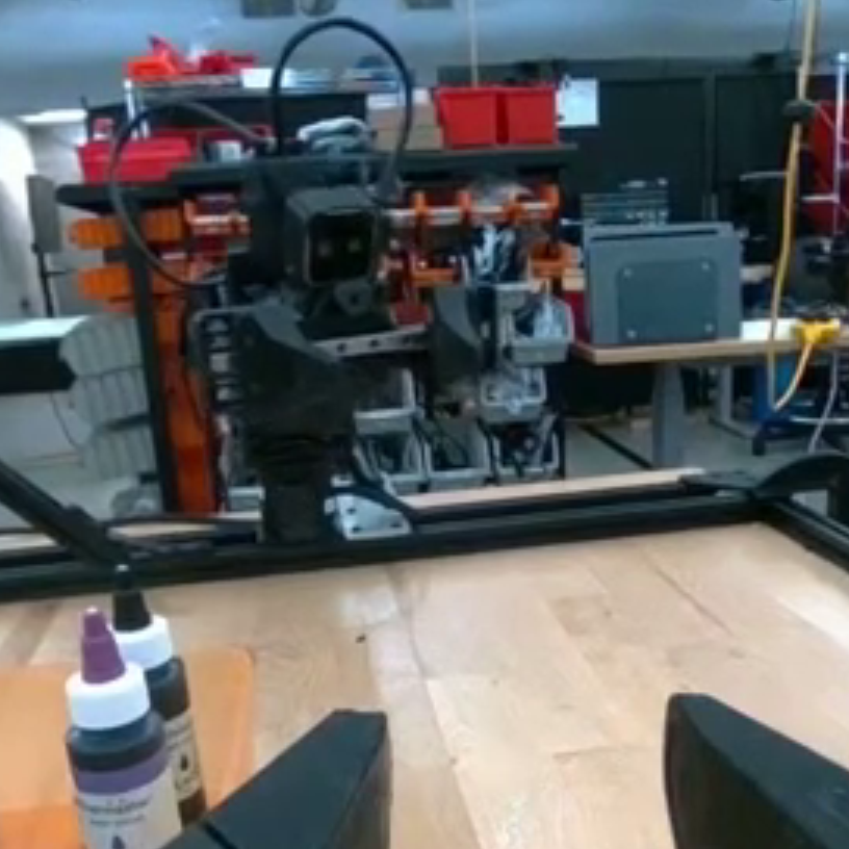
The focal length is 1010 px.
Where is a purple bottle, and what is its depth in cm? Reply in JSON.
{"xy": [126, 794], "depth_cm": 36.5}
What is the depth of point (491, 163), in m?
2.088
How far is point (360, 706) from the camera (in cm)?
53.0
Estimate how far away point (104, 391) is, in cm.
269.3
